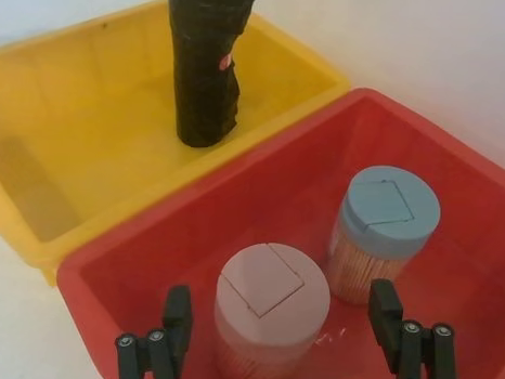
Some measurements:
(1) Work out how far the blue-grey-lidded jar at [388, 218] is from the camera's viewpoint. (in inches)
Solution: 8.6
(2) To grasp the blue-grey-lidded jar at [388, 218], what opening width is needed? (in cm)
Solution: 4.4
